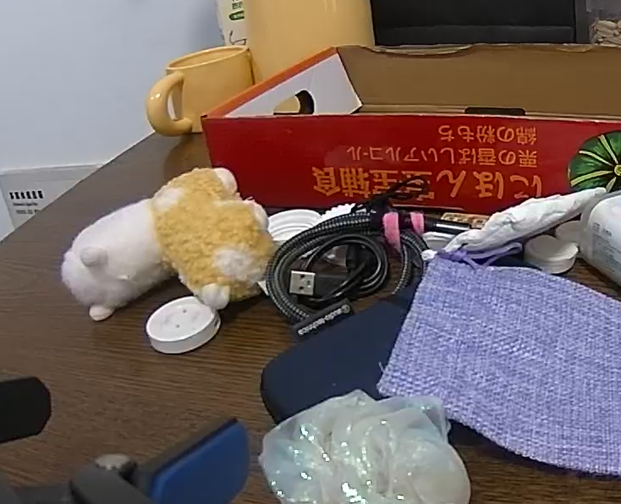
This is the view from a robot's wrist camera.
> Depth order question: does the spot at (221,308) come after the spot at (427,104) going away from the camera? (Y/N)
N
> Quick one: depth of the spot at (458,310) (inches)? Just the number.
9.7
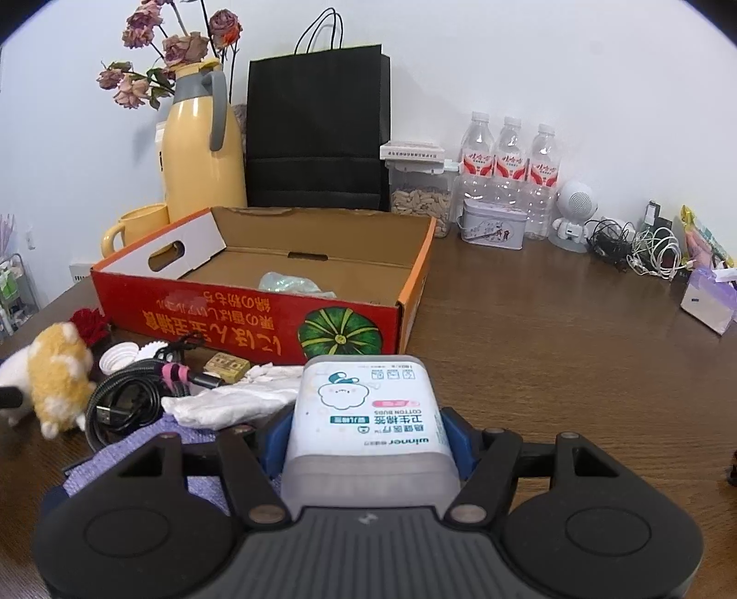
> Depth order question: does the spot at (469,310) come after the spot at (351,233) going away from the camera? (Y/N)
N
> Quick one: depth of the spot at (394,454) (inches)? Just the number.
3.7
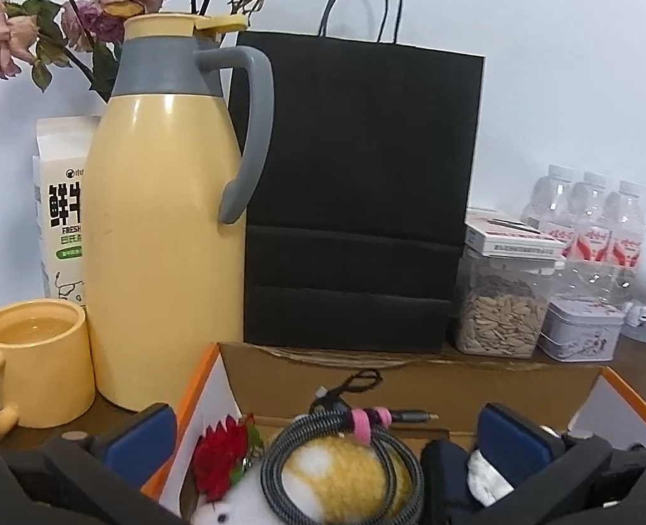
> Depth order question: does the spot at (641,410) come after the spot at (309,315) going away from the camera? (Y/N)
N
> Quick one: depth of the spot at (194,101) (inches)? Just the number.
12.7
